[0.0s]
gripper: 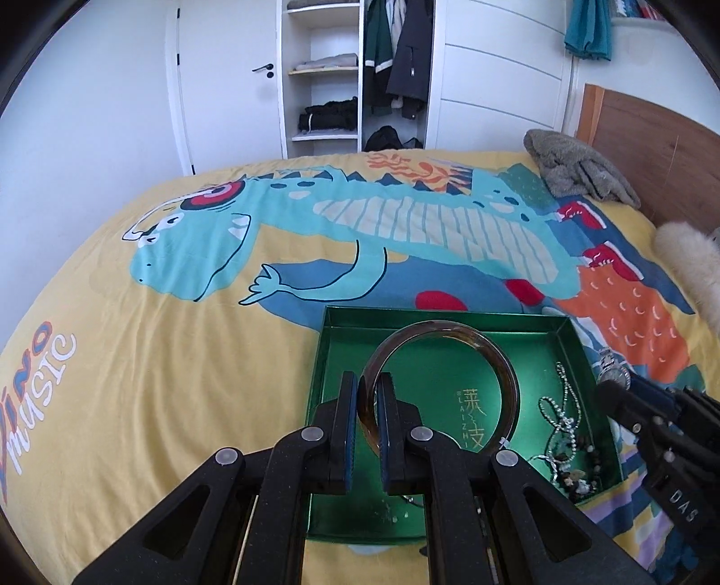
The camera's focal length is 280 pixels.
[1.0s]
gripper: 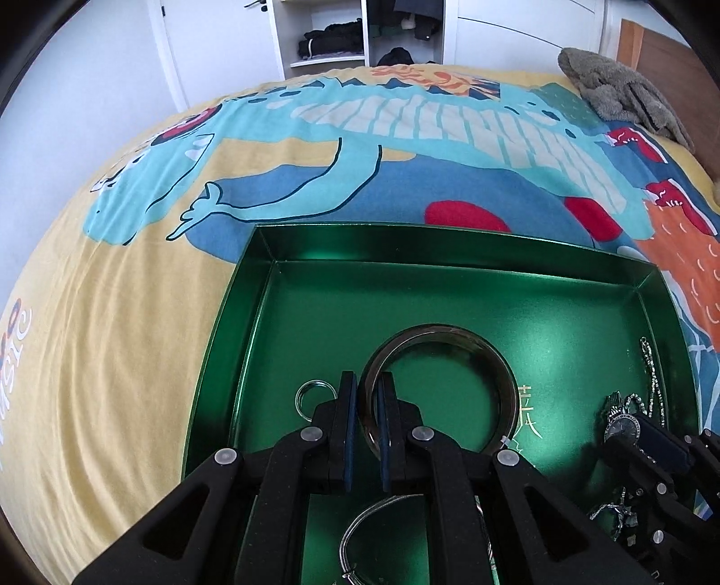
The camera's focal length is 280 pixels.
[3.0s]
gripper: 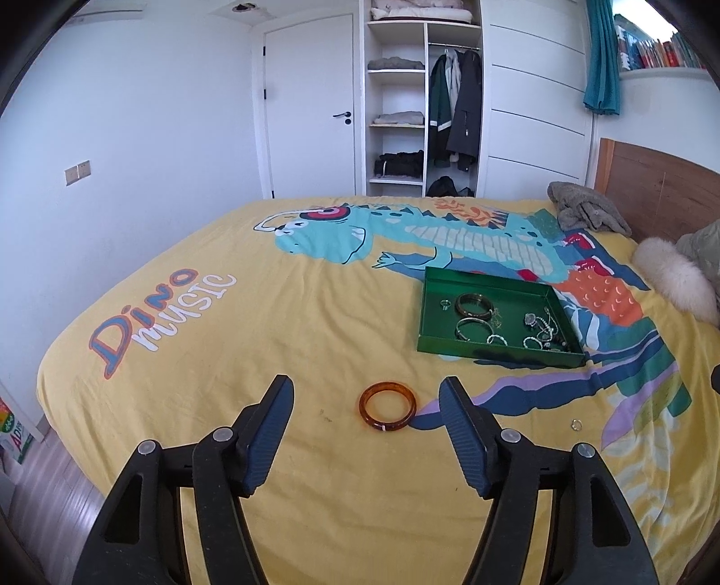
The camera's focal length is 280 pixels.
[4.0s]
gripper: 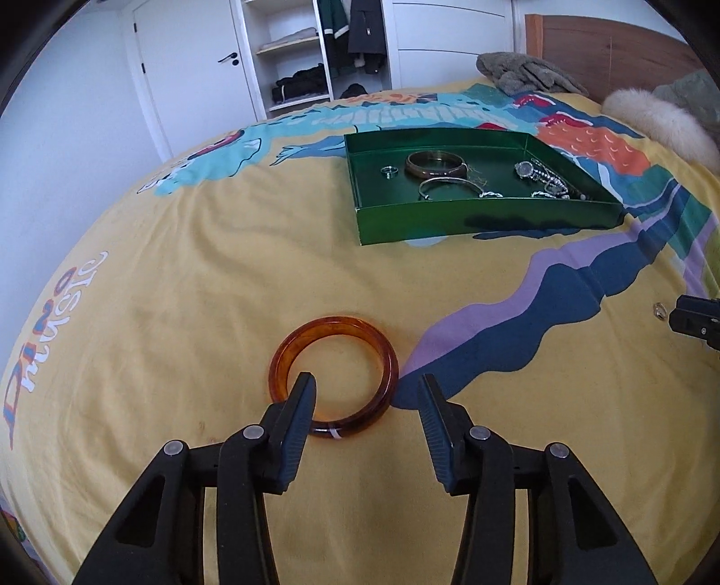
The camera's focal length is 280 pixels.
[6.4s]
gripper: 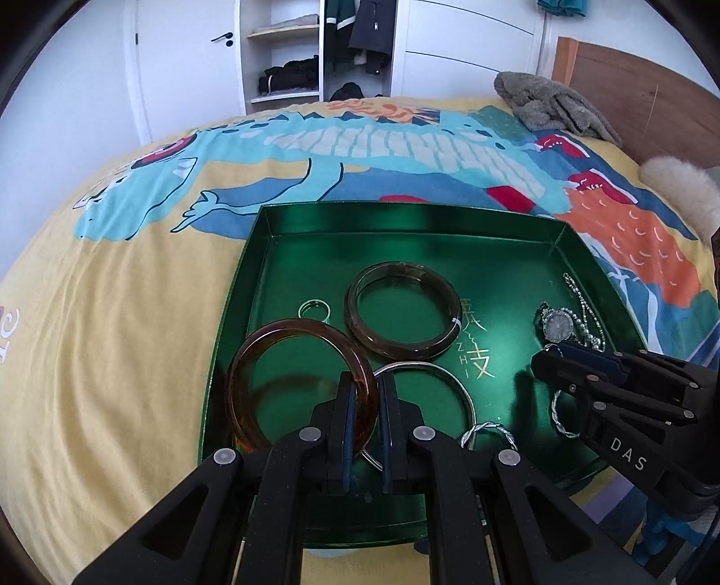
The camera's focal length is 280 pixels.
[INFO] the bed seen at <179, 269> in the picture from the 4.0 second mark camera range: 234 mm
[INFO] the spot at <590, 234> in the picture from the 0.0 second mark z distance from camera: 432 mm
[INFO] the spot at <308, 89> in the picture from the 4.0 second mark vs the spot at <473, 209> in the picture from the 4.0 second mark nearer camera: the spot at <473, 209> in the picture from the 4.0 second mark
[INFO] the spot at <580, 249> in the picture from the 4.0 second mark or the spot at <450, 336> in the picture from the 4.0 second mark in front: the spot at <450, 336> in the picture from the 4.0 second mark
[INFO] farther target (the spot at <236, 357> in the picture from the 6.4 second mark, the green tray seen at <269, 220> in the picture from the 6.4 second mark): the green tray seen at <269, 220> in the picture from the 6.4 second mark
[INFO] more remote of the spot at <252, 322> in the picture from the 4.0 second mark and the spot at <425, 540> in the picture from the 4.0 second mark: the spot at <252, 322> in the picture from the 4.0 second mark
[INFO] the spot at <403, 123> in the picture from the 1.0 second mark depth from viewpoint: 274 mm
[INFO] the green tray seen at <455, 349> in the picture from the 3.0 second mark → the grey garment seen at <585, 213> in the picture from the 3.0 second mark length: 809 mm
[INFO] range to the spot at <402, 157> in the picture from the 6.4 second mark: 335 mm
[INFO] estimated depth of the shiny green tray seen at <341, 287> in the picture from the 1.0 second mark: 159 mm
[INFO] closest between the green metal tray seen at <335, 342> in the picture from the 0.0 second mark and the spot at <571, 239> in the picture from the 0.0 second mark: the green metal tray seen at <335, 342> in the picture from the 0.0 second mark
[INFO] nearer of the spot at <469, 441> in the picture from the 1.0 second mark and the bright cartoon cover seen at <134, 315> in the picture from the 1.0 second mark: the spot at <469, 441> in the picture from the 1.0 second mark
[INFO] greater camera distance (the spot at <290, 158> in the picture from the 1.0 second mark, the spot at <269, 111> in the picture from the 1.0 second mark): the spot at <269, 111> in the picture from the 1.0 second mark
